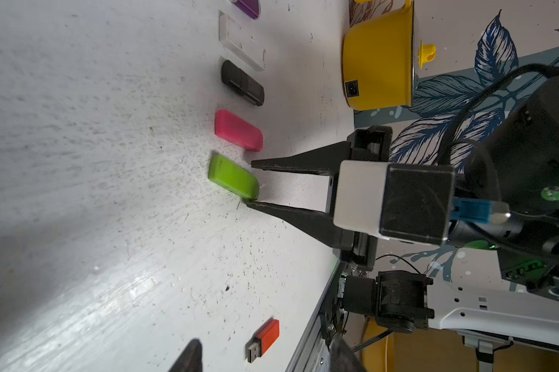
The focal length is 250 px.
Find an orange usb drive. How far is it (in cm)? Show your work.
Position in the image: (266, 335)
Edge pixels: (246, 360), (278, 321)
Span in pixels = √((278 - 246)² + (360 - 321)²) = 50 px
True span ≈ 5.0 cm
Depth = focal length · true span / span in pixels = 250 · 5.0 / 50 = 25.0 cm
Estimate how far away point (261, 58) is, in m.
0.23
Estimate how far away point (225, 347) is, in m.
0.20
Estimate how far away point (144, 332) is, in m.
0.14
